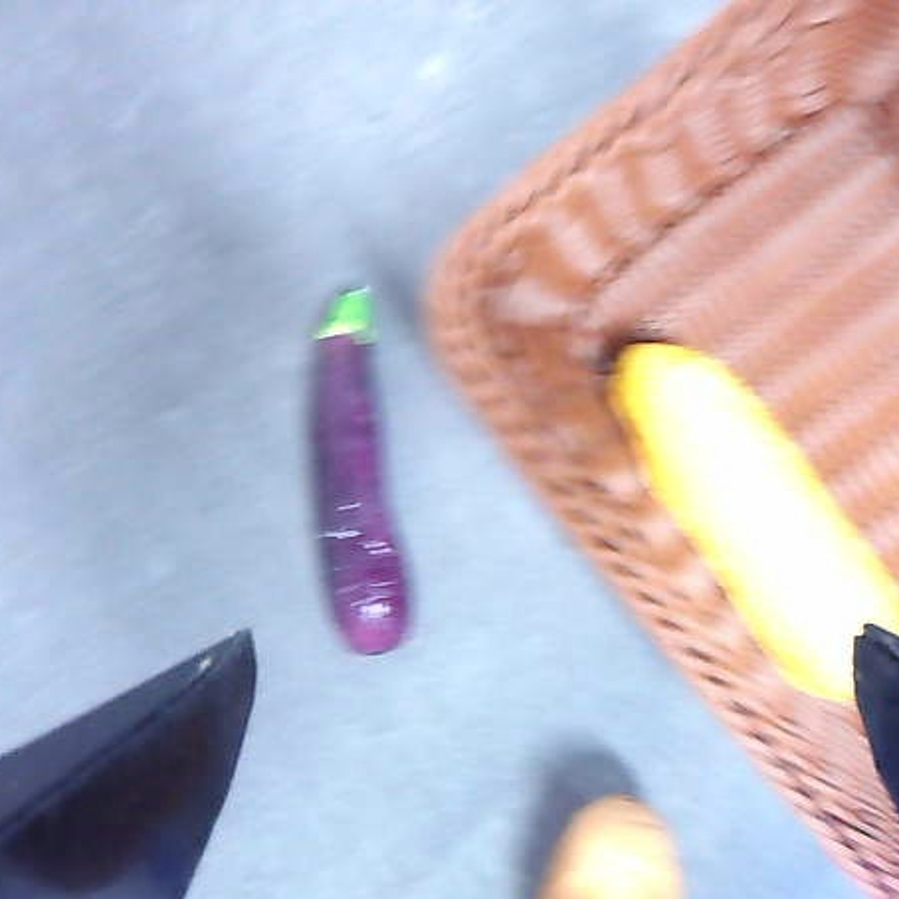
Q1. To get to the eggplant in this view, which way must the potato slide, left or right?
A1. left

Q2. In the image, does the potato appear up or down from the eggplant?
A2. down

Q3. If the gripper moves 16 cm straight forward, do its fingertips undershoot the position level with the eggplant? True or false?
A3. true

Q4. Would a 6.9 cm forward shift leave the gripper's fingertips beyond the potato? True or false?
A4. false

